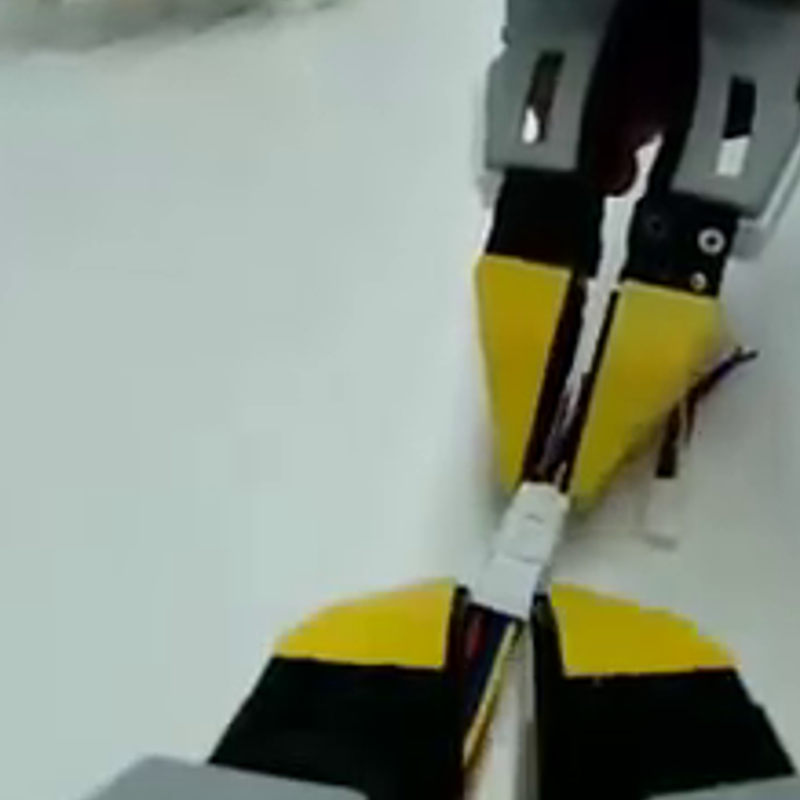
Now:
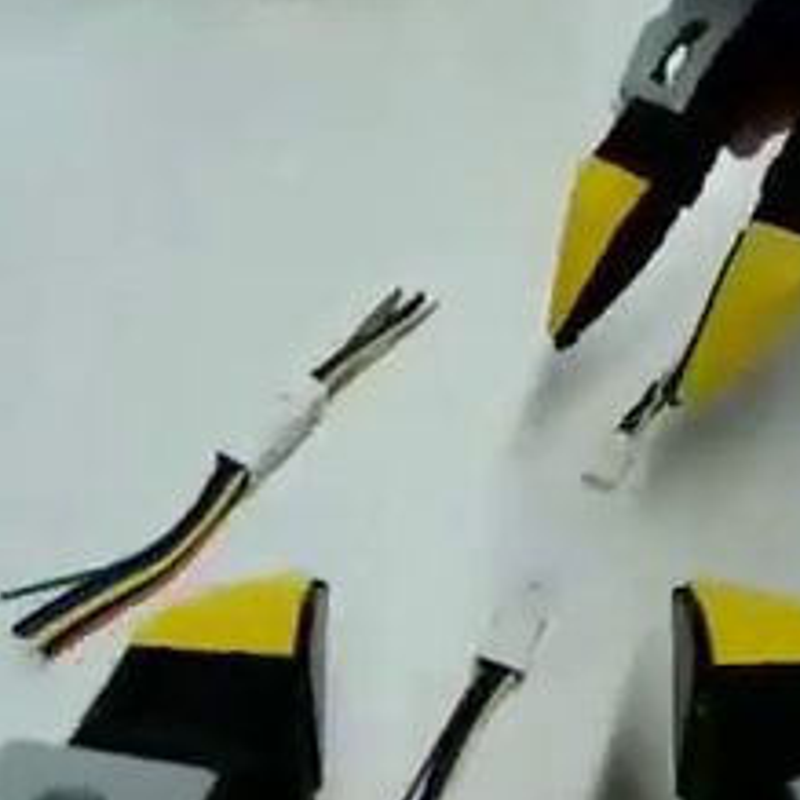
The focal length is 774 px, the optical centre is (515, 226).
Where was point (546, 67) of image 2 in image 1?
[429, 87]
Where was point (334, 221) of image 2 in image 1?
[261, 300]
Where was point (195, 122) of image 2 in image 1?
[80, 214]
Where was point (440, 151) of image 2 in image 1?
[349, 199]
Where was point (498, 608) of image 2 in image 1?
hidden
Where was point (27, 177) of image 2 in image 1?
out of view
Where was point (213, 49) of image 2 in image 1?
[80, 128]
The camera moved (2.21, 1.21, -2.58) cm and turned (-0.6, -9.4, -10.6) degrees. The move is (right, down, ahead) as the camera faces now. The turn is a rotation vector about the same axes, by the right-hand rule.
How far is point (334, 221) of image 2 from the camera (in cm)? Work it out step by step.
In image 1: (261, 300)
Lens distortion: too large to triangulate
Estimated depth ≈ 28.9 cm
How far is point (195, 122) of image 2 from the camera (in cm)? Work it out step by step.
In image 1: (80, 214)
Lens distortion: too large to triangulate
Estimated depth ≈ 35.3 cm
